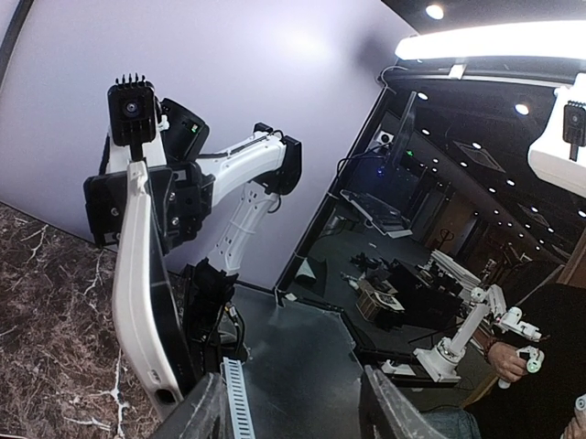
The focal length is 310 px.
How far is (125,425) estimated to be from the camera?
350 millimetres

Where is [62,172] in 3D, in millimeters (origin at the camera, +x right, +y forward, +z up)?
(-600, 694, 130)

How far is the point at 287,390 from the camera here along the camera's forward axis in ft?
1.944

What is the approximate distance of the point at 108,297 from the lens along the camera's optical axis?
57.7 cm

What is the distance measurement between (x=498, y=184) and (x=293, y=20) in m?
4.973

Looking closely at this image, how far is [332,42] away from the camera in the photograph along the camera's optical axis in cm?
72.8

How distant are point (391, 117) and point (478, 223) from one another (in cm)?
470.1

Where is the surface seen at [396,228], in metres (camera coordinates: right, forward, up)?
(0.334, 0.910, -0.023)

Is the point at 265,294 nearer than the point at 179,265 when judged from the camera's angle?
No

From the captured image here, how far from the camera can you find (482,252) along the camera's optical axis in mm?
4395

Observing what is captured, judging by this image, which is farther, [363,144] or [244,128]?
[363,144]

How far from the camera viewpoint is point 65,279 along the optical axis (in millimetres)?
543

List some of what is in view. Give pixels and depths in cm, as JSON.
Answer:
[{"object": "case", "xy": [137, 302], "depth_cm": 8.4}]

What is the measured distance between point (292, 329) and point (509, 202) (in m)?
4.760

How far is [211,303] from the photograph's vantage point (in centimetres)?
63.9

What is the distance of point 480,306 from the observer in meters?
0.834

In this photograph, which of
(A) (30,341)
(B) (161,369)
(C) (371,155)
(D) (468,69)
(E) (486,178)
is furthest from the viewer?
(E) (486,178)

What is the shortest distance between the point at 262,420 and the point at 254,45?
0.821m
